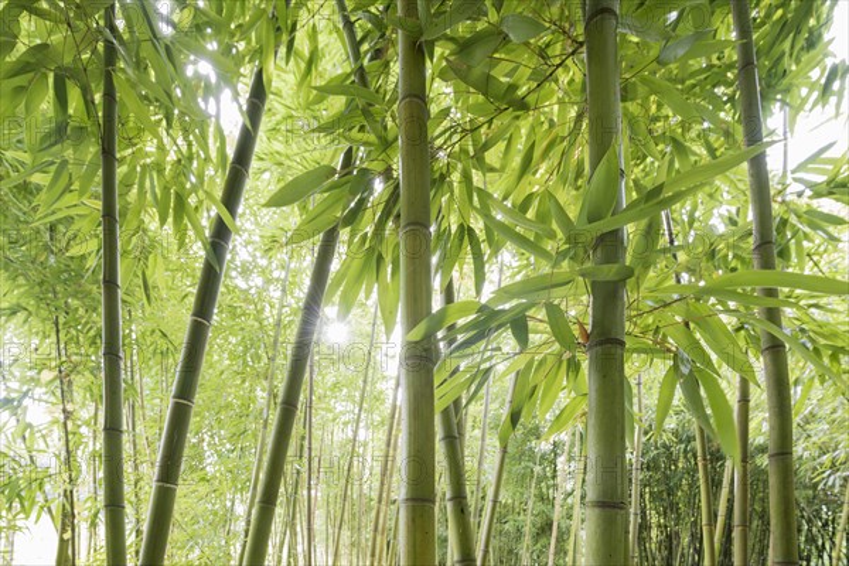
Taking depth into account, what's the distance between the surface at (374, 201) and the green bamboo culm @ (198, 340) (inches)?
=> I get 26.4 in.
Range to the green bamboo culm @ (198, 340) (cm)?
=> About 332.5 cm from the camera.
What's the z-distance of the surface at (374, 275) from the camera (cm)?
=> Somewhere near 323.6 cm.
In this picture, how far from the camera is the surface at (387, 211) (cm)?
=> Around 310.9 cm.
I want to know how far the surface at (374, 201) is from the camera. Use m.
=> The depth is 3.164 m.
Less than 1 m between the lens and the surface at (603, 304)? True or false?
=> False
